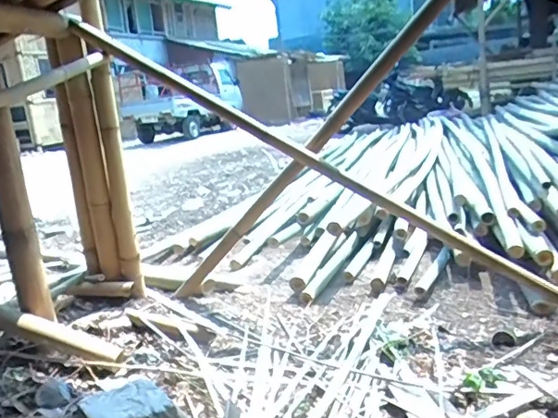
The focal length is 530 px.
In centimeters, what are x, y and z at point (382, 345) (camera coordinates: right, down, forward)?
(30.9, 41.0, 160.7)

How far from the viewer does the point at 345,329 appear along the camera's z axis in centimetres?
180.0

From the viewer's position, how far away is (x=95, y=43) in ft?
6.129

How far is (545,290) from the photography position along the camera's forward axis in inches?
66.90

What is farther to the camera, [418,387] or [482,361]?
[482,361]

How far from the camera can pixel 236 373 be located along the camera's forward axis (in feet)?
5.053

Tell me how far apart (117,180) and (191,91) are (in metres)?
0.507

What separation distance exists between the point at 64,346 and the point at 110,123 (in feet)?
2.795

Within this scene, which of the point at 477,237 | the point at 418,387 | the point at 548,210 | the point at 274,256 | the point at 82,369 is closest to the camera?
the point at 418,387

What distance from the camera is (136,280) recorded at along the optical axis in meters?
2.103

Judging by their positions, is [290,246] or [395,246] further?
[290,246]

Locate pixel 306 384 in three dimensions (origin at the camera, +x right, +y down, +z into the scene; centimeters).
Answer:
(7.5, 48.3, 146.4)

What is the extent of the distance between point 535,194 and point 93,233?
1.733 m

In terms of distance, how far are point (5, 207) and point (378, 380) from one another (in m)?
1.200

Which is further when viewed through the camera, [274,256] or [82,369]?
[274,256]

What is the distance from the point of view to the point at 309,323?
1.862m

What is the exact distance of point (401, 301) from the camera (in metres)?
1.982

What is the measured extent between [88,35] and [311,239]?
1449 millimetres

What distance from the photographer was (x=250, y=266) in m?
2.579

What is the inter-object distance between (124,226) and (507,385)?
143.1cm

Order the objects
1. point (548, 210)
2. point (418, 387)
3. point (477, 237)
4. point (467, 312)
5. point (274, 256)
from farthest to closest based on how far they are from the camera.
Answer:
point (274, 256), point (477, 237), point (548, 210), point (467, 312), point (418, 387)

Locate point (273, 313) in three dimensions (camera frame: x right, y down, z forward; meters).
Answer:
(-0.022, 0.389, 1.974)

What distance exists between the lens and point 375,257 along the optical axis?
96.63 inches
